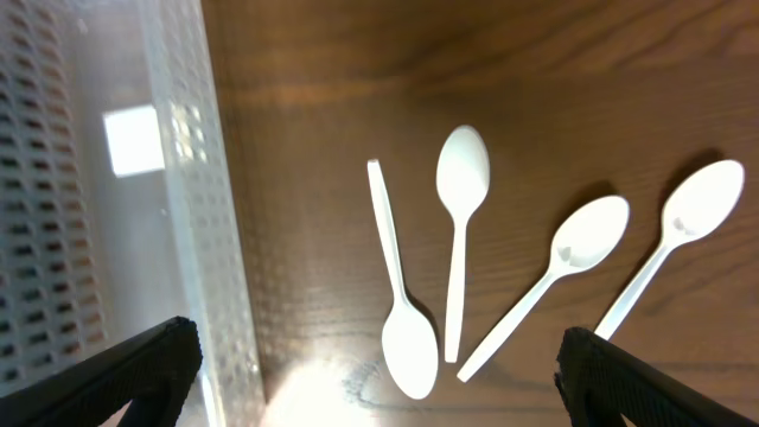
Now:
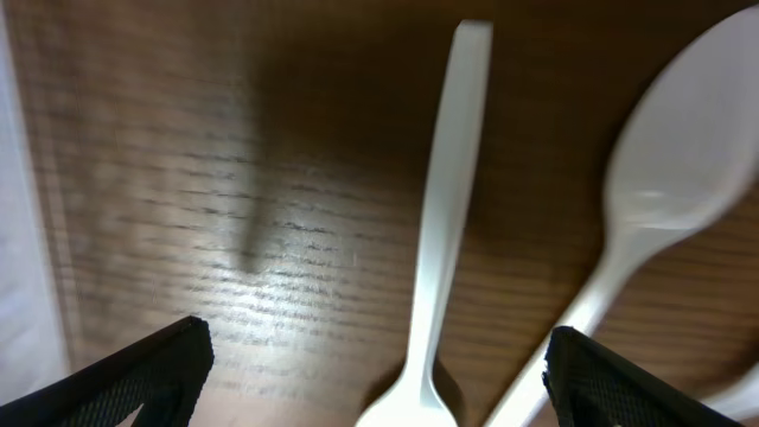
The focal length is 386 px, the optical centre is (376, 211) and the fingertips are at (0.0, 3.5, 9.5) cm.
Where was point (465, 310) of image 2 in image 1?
[412, 265]
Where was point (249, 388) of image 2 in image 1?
[332, 334]
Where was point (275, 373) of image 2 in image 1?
[342, 321]
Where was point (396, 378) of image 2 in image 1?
[392, 306]
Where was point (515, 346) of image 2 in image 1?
[442, 278]
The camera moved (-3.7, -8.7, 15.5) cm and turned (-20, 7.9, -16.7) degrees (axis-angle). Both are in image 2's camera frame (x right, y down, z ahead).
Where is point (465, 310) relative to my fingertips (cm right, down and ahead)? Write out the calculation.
Match in image 1: (412, 265)
Lens distortion: small
Without the rotation = (412, 265) rotated by (20, -7.9, 16.7) degrees = (362, 131)
Disparity in y = 131 - 310 = -179 px
Pixels from centre = 131 - 211 = -80 px
Depth = (focal length * move down - pixels from centre * move ahead) / disparity = (386 * (-8.7) - (-80) * 15.5) / (-179) = (-3358.2 - (-1240)) / (-179) = -2118.2 / (-179) = 11.8 cm
Right of the camera = (x - centre x) * depth / focal length = (465 - 376) * 11.8 / 386 = 2.7 cm
Down from the camera = (y - centre y) * depth / focal length = (310 - 211) * 11.8 / 386 = 3.0 cm
Offset = (right, down, depth) - fingertips = (2.7, 3.0, 11.8) - (0.0, 3.5, 9.5) = (2.7, -0.5, 2.3) cm
Between the fingers? no
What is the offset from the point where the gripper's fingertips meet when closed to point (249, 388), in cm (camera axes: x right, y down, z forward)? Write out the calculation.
Match in image 1: (332, 334)
Lens distortion: small
Without the rotation = (332, 334) rotated by (20, -7.9, 16.7) degrees = (266, 173)
Disparity in y = 173 - 388 = -215 px
Pixels from centre = 173 - 211 = -38 px
Depth = (focal length * move down - pixels from centre * move ahead) / disparity = (386 * (-8.7) - (-38) * 15.5) / (-215) = (-3358.2 - (-589)) / (-215) = -2769.2 / (-215) = 12.9 cm
Right of the camera = (x - centre x) * depth / focal length = (249 - 376) * 12.9 / 386 = -4.2 cm
Down from the camera = (y - centre y) * depth / focal length = (388 - 211) * 12.9 / 386 = 5.9 cm
Offset = (right, down, depth) - fingertips = (-4.2, 5.9, 12.9) - (0.0, 3.5, 9.5) = (-4.2, 2.4, 3.4) cm
Between the fingers? no
